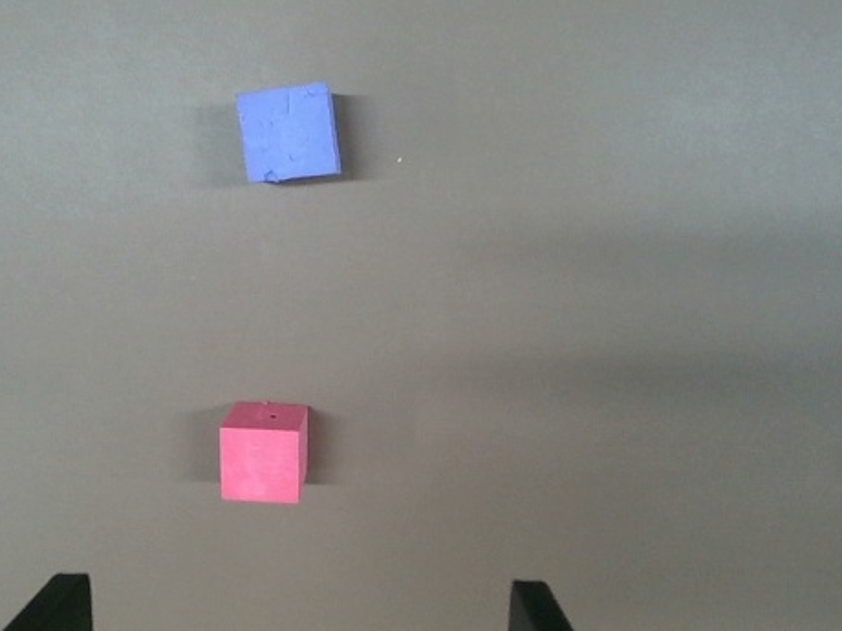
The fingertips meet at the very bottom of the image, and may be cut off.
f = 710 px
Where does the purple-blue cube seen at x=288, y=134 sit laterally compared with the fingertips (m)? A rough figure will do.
0.03 meters to the left
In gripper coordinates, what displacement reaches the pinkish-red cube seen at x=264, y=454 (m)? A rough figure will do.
0.05 meters to the left; 0.05 meters down; 0.36 meters forward
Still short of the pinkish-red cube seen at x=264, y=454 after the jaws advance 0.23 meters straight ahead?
Yes
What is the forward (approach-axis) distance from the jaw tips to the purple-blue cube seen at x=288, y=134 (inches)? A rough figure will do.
13 inches
